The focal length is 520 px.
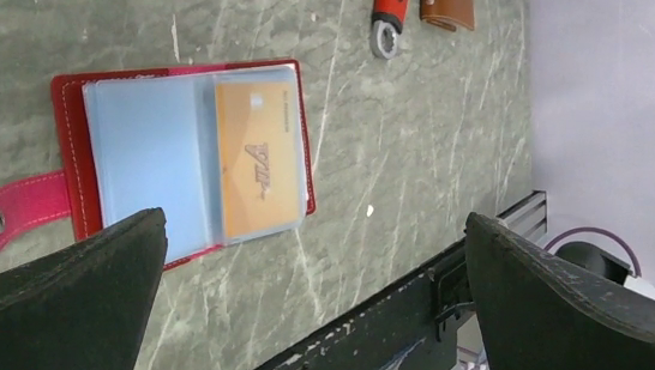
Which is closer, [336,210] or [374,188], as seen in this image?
[336,210]

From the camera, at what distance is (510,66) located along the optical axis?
66.3 centimetres

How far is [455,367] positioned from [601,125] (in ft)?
1.373

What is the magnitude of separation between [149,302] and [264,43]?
217mm

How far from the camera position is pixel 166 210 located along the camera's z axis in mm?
263

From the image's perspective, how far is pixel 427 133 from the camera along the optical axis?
1.631 feet

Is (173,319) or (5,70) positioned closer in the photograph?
(5,70)

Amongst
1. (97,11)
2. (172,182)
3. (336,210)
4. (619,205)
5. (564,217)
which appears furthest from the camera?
(564,217)

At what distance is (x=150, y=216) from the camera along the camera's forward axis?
141 millimetres

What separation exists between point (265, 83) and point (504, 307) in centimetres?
21.5

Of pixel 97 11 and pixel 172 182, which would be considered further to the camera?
pixel 172 182

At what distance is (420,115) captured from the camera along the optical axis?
0.484m

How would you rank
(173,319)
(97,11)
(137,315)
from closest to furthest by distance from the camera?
(137,315), (97,11), (173,319)

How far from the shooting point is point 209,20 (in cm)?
28.7

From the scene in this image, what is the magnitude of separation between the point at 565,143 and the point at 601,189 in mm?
85

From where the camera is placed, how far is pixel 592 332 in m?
0.077

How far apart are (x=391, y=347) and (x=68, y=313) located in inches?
15.87

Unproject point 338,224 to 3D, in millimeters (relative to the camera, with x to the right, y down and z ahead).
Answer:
(9, 30, 396)

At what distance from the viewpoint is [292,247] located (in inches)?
14.06

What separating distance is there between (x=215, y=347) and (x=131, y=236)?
0.203m

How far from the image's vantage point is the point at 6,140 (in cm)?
21.3

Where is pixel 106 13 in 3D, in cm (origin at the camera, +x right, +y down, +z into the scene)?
(-10.5, -8.1, 24.1)

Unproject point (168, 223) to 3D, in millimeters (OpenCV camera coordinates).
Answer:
(-81, 19, 265)
